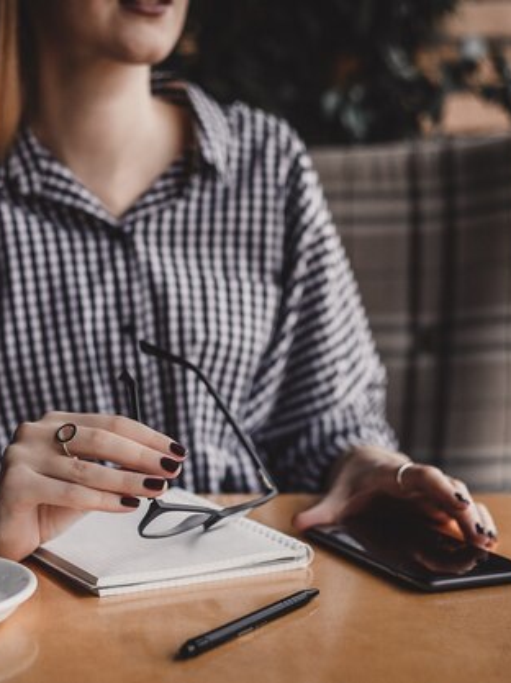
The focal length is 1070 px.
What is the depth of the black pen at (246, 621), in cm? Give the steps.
Edge pixels: (173, 656), (319, 592)
Physical size across the line of sight ≈ 8.7 cm
Size in pixels = √((319 - 173)² + (656 - 592)²) = 159 px
Depth = focal length · physical size / size in pixels = 1070 · 8.7 / 159 = 58.5 cm
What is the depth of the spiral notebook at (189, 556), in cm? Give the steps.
Edge pixels: (42, 564), (280, 532)
Physical size across the line of sight ≈ 15.9 cm
Size in pixels = √((280 - 42)² + (564 - 532)²) = 240 px
Depth = focal length · physical size / size in pixels = 1070 · 15.9 / 240 = 70.9 cm
